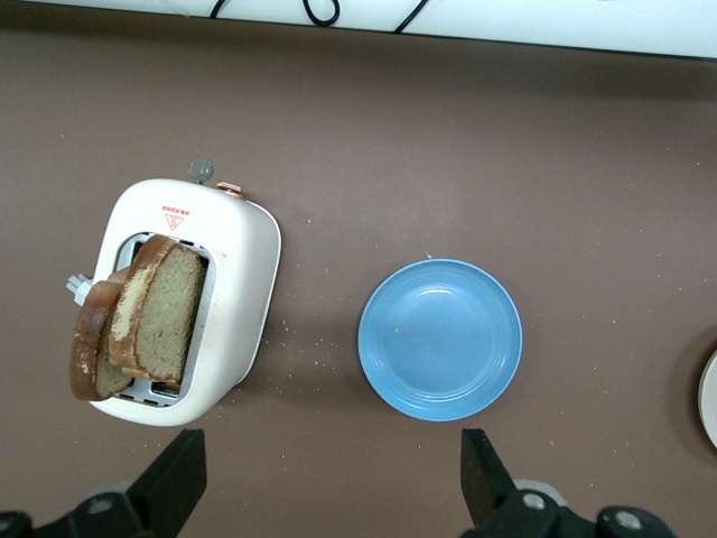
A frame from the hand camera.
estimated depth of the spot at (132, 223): 0.377 m
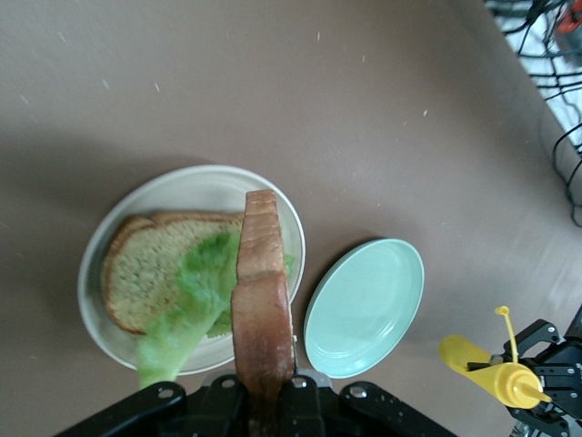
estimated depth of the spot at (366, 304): 0.484 m
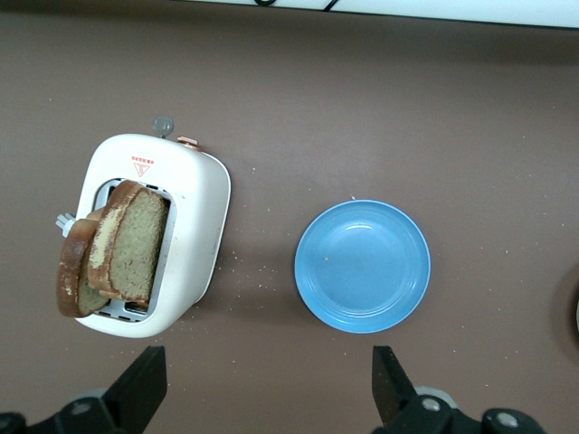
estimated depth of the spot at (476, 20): 0.511 m
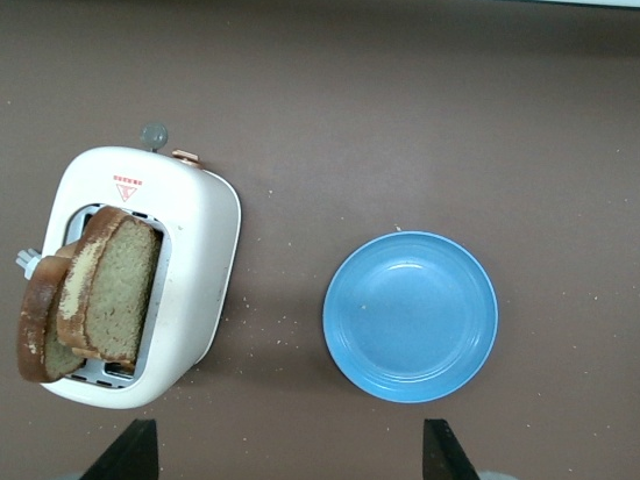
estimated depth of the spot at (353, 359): 0.525 m
